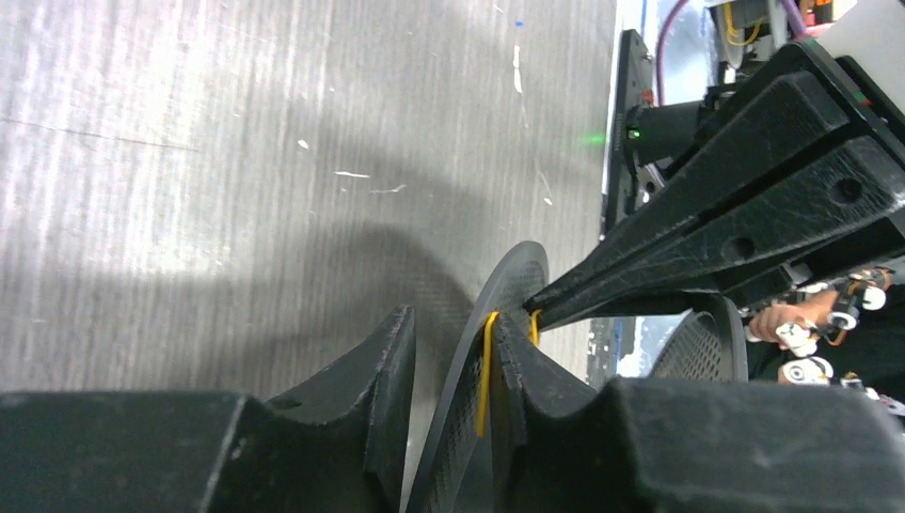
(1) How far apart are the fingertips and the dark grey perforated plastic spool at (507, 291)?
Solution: 3.1 centimeters.
